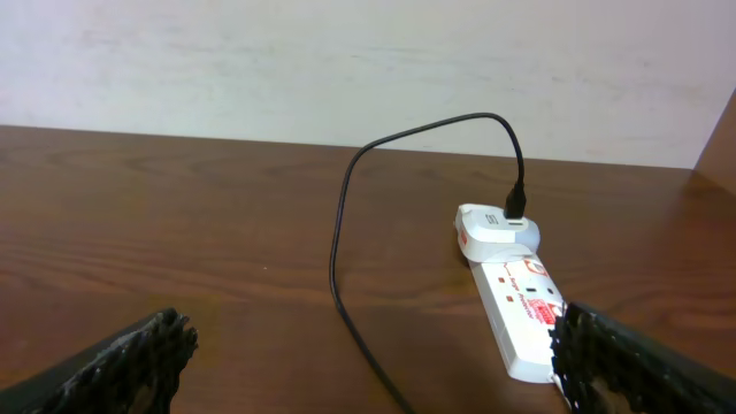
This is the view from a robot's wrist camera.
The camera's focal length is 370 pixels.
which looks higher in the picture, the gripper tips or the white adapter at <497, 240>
the white adapter at <497, 240>
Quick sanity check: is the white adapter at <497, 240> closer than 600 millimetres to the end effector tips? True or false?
true
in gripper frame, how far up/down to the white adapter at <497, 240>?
96 millimetres down
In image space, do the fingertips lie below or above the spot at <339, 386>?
above
